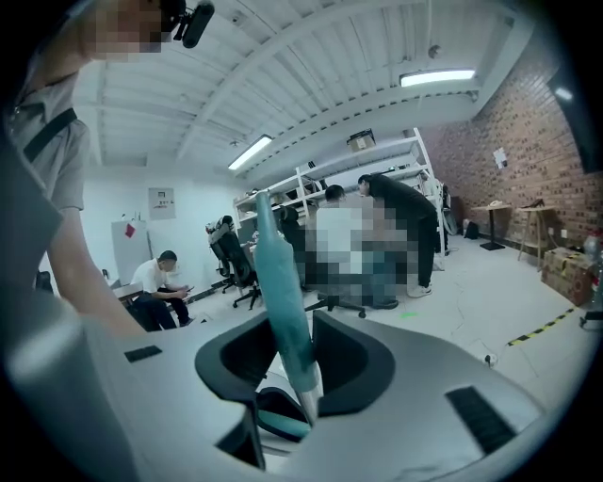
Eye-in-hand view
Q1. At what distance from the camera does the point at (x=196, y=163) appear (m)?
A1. The depth is 2.49 meters.

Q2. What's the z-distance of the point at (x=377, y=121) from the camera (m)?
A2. Approximately 1.96 meters.

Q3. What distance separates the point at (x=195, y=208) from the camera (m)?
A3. 2.47 meters or so.

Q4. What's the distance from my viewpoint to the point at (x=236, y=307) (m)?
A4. 1.85 meters from the camera.

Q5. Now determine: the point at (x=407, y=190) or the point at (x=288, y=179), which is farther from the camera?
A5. The farther one is the point at (x=288, y=179).

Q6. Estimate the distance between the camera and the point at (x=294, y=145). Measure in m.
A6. Somewhere near 2.88 meters.

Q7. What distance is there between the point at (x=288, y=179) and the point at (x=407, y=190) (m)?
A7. It comes to 1.93 meters.

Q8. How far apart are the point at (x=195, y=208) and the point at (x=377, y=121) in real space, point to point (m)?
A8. Just about 3.85 meters.

